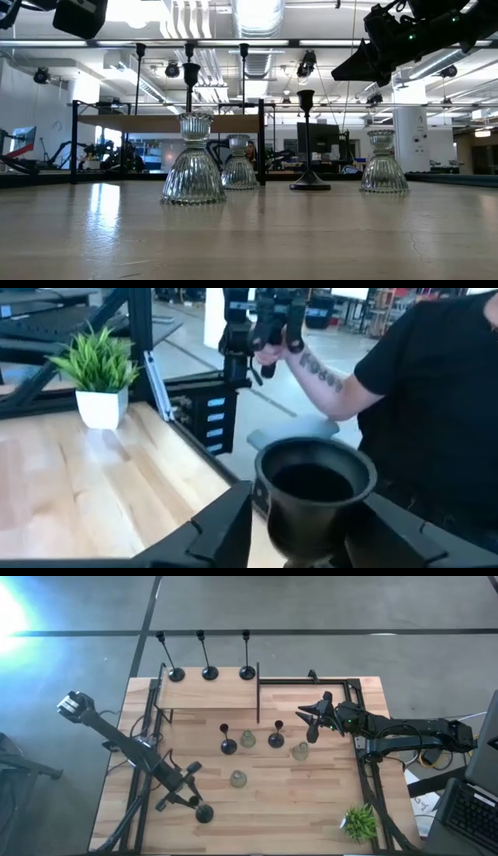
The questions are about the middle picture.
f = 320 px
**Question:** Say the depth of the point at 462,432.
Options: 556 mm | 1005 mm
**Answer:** 556 mm

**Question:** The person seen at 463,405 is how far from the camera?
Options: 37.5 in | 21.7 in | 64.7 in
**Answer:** 21.7 in

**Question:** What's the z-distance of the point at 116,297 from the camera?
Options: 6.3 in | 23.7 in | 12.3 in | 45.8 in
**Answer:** 23.7 in

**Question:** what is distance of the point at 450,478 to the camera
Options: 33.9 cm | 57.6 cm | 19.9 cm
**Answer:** 57.6 cm

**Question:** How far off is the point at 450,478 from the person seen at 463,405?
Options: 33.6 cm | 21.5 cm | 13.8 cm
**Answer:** 13.8 cm

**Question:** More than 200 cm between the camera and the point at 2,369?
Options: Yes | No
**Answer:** No

